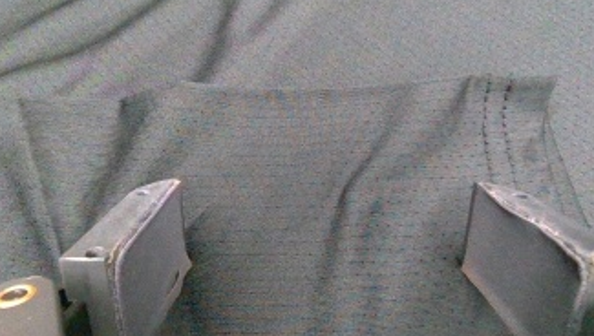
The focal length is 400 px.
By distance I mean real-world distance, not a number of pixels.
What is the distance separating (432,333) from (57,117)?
0.13 m

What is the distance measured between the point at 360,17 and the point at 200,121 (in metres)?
0.07

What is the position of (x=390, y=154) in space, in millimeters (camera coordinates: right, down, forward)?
(29, -4, 126)

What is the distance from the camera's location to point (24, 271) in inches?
3.99

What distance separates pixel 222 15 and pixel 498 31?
0.317ft

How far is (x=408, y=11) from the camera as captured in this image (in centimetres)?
14.5

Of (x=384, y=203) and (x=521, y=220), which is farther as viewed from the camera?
(x=384, y=203)

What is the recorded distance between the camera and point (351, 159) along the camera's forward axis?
0.13m

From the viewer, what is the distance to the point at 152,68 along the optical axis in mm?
139

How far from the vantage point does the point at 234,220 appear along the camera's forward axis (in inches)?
4.10

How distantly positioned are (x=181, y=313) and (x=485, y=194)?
77 millimetres

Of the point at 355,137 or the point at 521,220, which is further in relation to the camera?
the point at 355,137

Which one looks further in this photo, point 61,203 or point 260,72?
point 260,72

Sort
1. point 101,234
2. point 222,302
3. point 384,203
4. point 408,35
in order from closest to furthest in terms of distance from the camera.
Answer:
1. point 101,234
2. point 222,302
3. point 384,203
4. point 408,35

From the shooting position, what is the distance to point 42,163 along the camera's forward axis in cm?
11.9

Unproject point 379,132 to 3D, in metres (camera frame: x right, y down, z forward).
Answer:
(0.026, -0.011, 0.128)

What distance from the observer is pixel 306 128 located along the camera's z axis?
0.421ft

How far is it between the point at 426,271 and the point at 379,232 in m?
0.02

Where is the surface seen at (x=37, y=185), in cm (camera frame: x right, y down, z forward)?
(-7.4, 0.5, 11.2)

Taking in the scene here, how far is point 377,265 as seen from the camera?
113mm

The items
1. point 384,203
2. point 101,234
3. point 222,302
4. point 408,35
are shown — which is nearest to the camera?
point 101,234

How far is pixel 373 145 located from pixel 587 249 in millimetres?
70

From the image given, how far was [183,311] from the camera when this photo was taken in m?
0.10
